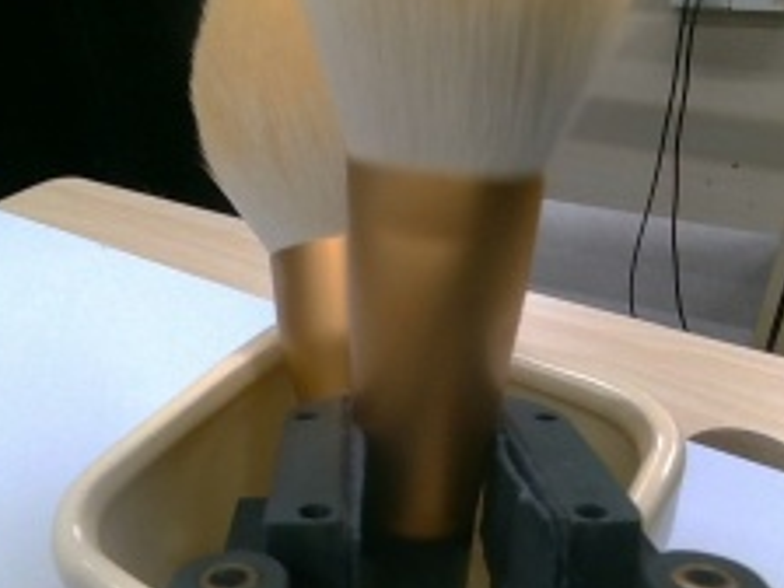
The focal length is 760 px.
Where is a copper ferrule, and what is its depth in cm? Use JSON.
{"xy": [442, 229], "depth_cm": 8.1}
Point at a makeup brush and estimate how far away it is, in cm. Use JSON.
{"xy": [257, 89], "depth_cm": 12.1}
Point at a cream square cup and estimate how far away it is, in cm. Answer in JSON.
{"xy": [148, 502], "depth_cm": 13.2}
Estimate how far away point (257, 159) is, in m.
0.127
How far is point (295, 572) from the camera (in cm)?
7.3
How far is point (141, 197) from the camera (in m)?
0.562
